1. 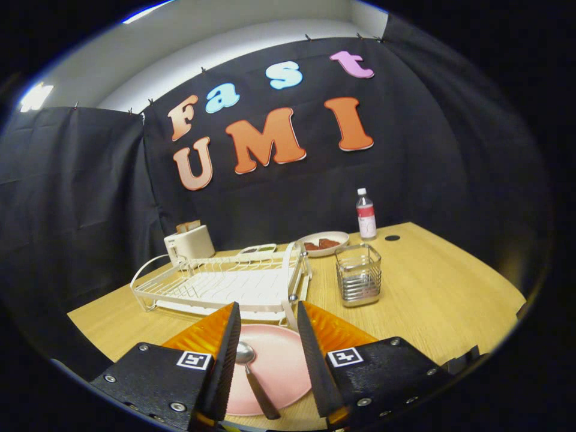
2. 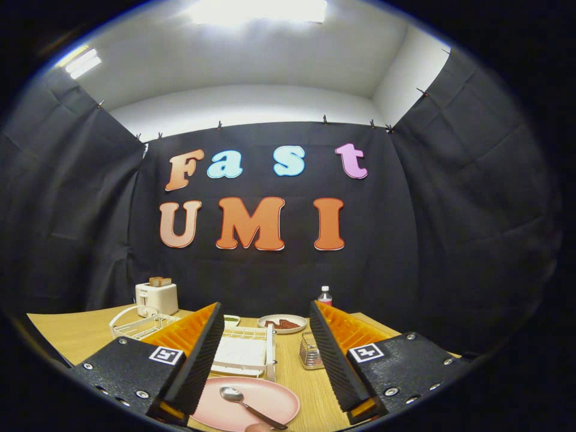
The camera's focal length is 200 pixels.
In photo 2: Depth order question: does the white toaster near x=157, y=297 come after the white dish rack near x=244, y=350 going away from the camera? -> yes
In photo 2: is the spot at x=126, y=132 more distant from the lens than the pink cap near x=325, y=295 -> yes
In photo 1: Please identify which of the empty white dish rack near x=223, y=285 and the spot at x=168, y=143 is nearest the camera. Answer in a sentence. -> Comparing the empty white dish rack near x=223, y=285 and the spot at x=168, y=143, the smaller distance from the camera belongs to the empty white dish rack near x=223, y=285.
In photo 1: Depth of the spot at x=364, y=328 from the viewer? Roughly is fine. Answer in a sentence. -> The depth at the spot at x=364, y=328 is 23 cm.
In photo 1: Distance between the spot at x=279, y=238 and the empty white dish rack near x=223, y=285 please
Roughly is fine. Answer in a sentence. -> The empty white dish rack near x=223, y=285 lies at a distance from the spot at x=279, y=238 of about 46 cm.
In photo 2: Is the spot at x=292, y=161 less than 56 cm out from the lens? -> no
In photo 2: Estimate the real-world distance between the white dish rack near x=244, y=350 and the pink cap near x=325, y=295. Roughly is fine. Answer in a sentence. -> The distance from the white dish rack near x=244, y=350 to the pink cap near x=325, y=295 is 38 cm.
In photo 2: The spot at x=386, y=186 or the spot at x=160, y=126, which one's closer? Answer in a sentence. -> When the spot at x=160, y=126 and the spot at x=386, y=186 are compared by distance to the camera, the closer is the spot at x=386, y=186.
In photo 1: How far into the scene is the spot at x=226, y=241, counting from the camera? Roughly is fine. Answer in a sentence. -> The estimated depth of the spot at x=226, y=241 from the camera is 96 cm.
